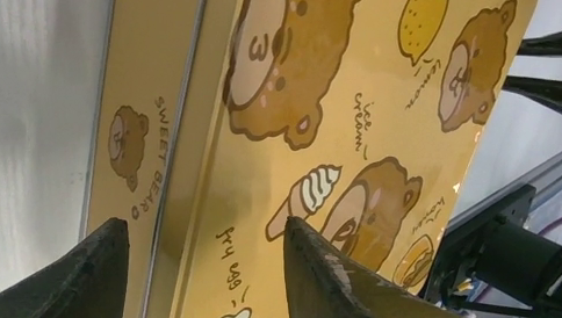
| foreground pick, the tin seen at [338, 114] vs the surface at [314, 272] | the surface at [314, 272] |
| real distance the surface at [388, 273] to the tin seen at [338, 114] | 5 inches |
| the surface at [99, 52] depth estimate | 6 inches |
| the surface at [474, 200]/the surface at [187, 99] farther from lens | the surface at [474, 200] |
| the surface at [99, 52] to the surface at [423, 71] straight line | 5 inches |
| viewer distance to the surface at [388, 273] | 10 inches |
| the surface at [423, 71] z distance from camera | 8 inches |
